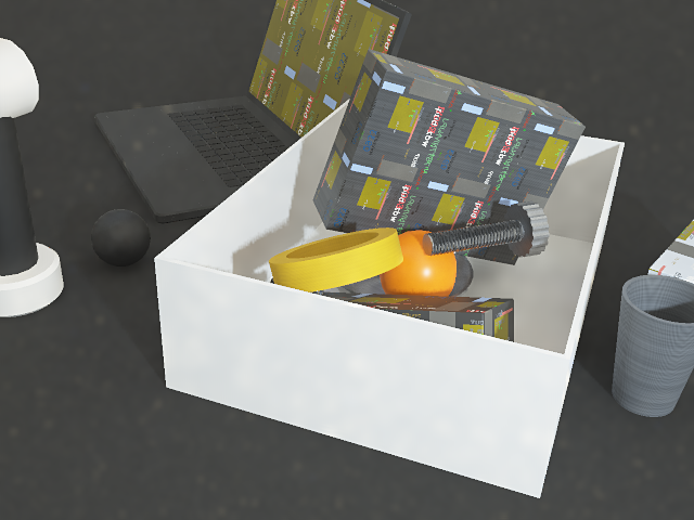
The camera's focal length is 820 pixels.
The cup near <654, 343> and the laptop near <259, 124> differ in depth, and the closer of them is the cup.
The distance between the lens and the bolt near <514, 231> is 70.8 cm.
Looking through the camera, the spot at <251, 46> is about 152.1 cm away.
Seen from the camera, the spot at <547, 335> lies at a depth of 73.6 cm.
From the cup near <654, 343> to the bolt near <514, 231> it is 15.7 cm.
